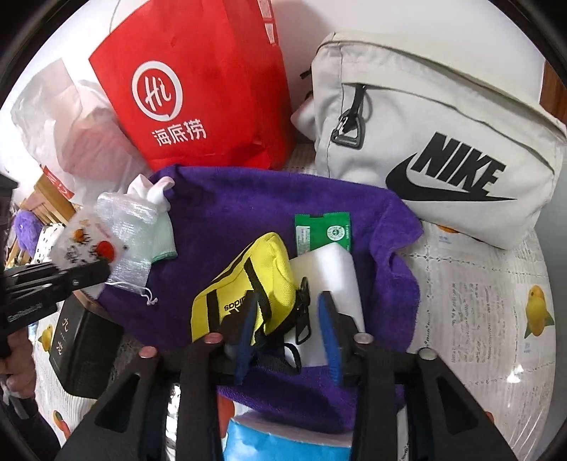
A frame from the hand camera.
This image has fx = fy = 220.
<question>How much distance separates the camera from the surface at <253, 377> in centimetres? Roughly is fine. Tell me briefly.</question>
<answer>Depth: 14cm.</answer>
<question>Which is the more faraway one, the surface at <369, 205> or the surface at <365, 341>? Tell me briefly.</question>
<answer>That's the surface at <369, 205>.</answer>
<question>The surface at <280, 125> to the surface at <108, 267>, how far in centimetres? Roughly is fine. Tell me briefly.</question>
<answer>Best guess: 25cm.</answer>
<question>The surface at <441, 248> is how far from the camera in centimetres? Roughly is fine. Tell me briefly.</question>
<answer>Its depth is about 19cm.</answer>
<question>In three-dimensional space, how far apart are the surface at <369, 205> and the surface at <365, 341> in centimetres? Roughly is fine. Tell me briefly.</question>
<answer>The distance is about 15cm.</answer>
